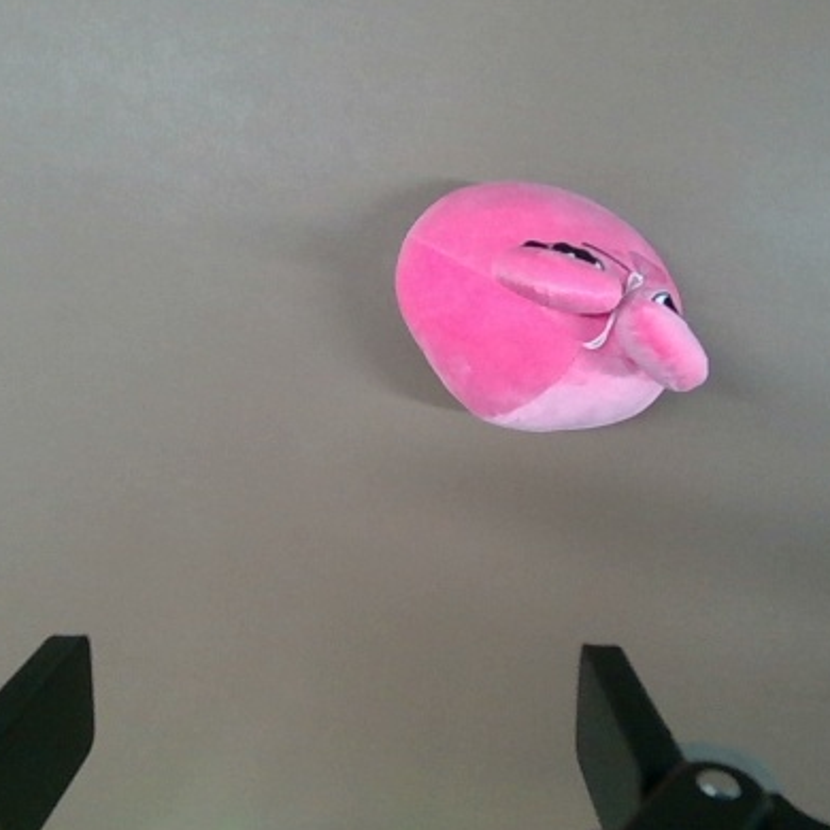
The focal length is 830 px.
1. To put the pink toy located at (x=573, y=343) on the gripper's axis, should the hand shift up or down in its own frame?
up
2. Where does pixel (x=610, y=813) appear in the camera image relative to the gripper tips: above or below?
below
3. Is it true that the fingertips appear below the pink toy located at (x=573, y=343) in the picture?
yes
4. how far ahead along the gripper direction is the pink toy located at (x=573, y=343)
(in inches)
around 11.6in
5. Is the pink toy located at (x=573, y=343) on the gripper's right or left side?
right
